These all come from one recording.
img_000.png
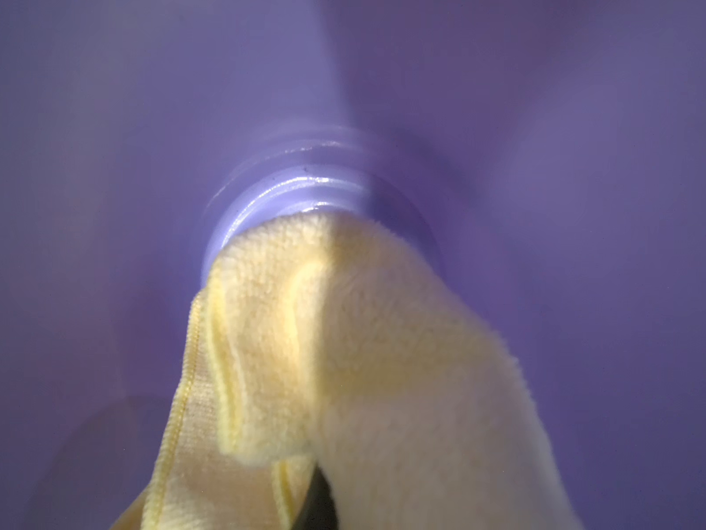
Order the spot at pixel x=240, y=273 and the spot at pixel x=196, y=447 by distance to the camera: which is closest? the spot at pixel x=240, y=273
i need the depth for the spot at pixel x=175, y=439 9.9 centimeters
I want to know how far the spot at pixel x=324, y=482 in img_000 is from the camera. 6.4 centimeters
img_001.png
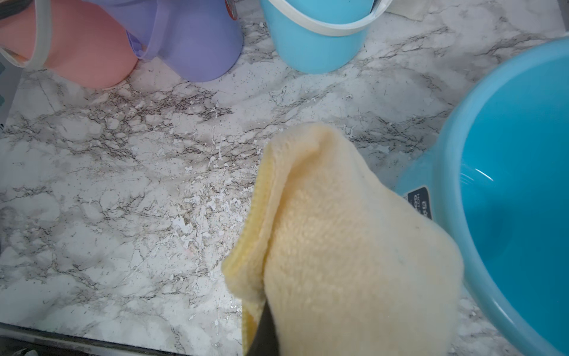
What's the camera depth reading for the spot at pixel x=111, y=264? 34.2 centimeters
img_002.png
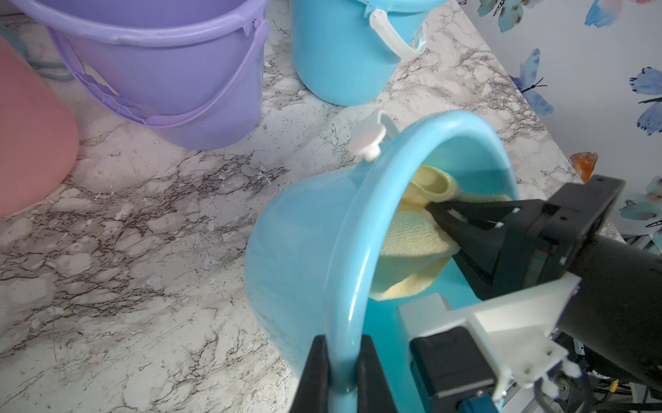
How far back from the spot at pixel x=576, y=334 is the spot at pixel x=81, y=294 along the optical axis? 13.0 centimeters
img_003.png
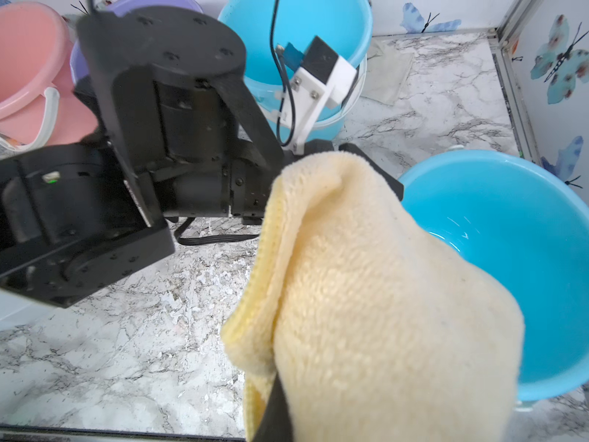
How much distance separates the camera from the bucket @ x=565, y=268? 22.7 centimeters
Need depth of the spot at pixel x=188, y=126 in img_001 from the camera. 37.4 centimeters
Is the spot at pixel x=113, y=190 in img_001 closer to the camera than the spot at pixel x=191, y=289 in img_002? no
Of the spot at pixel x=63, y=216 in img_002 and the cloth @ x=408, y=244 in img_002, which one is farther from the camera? the spot at pixel x=63, y=216 in img_002
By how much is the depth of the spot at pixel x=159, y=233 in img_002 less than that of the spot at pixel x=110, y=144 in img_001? 10.7 centimeters
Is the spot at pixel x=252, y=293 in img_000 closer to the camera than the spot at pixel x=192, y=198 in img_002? yes
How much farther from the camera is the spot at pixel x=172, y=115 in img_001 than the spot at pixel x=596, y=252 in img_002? 26.5 centimeters
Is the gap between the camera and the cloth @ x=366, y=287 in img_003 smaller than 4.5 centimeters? no
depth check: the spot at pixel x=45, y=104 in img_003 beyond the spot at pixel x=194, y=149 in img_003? yes
